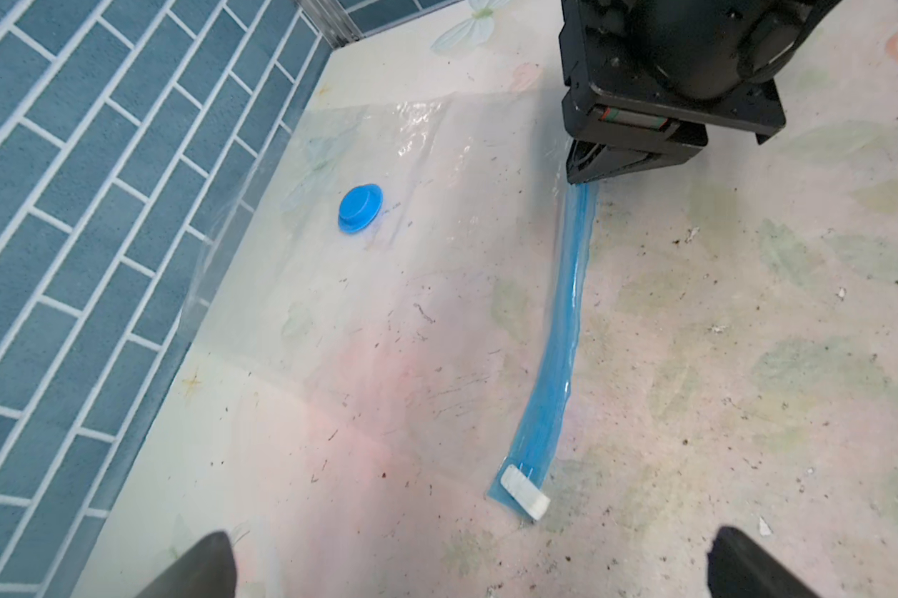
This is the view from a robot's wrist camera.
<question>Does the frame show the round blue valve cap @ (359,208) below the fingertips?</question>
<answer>No</answer>
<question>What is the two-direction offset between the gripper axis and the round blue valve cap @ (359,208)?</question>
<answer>Left by 4.0 inches, then down by 2.8 inches</answer>
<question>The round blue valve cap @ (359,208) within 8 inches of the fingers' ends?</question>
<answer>No</answer>
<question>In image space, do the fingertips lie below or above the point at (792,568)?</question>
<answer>Above</answer>
